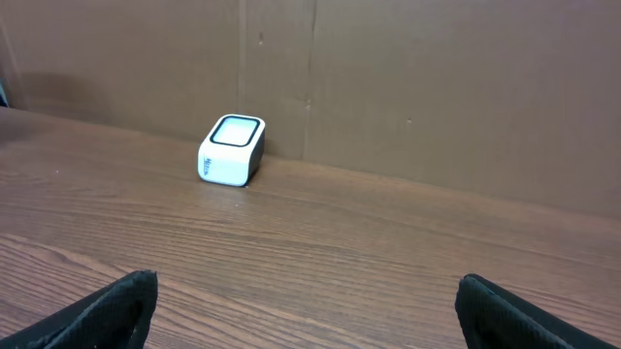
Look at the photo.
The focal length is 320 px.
Comparing the surface at [201, 151] with the surface at [154, 148], the object at greater depth is the surface at [154, 148].
Of the surface at [458, 130] and the surface at [33, 127], the more distant from the viewpoint is the surface at [33, 127].
The camera sees the surface at [368, 89] at a depth of 56.7 cm.
Between the surface at [298, 188] and the surface at [126, 69], the one more in the foreground is the surface at [298, 188].
The actual distance between the surface at [458, 130] and the surface at [201, 151] is close to 44.4 cm.
As the crow flies, the surface at [126, 69] to the surface at [33, 127] is 25.0 cm.
